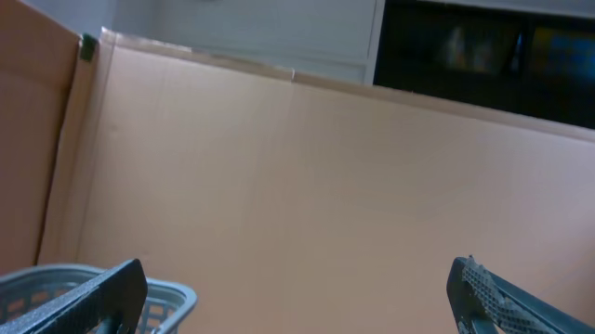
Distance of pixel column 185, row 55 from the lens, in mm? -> 794
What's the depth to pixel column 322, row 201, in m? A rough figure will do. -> 0.78
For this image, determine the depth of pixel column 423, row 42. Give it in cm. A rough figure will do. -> 238
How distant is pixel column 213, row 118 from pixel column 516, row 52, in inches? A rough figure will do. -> 102
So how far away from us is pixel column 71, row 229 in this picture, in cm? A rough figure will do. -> 75
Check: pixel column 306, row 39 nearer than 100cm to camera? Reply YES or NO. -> NO.
